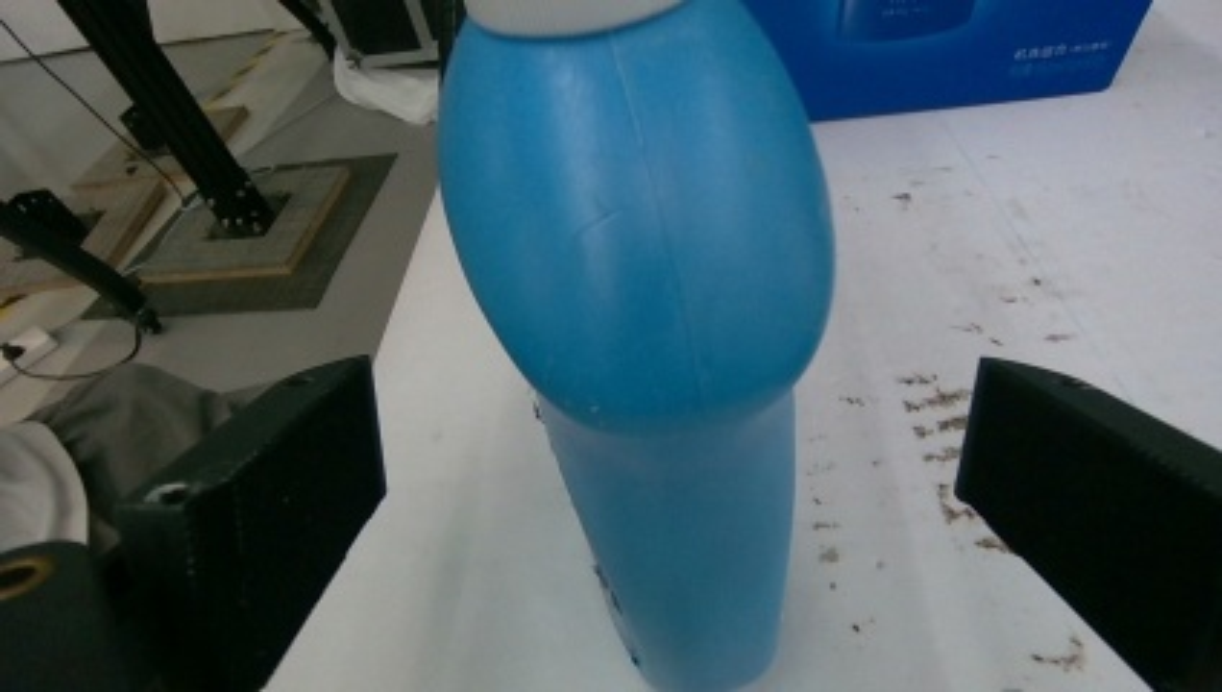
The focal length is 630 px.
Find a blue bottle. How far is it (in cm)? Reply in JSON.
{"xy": [635, 194], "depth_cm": 7.1}
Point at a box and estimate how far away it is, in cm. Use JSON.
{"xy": [883, 56], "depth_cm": 33.6}
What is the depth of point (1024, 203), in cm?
29.6
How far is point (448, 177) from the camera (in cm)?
8.4
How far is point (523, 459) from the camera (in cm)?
24.2
